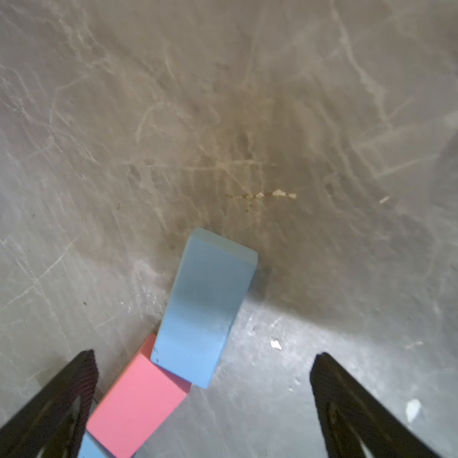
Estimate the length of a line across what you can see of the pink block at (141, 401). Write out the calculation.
Physical size ~ 2.9 cm
Endpoints: (117, 380), (163, 421)
Size in the image = sqrt((163 - 117)**2 + (421 - 380)**2) = 62 px
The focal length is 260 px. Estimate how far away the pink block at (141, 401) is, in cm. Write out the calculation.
Depth = focal length * physical size / size in the image = 260 * 2.9 / 62 = 12.2 cm
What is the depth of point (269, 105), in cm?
10.1
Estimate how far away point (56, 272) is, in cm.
14.1
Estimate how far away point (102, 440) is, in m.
0.137
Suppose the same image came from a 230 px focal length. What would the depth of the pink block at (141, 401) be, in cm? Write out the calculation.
Depth = focal length * physical size / size in the image = 230 * 2.9 / 62 = 10.8 cm
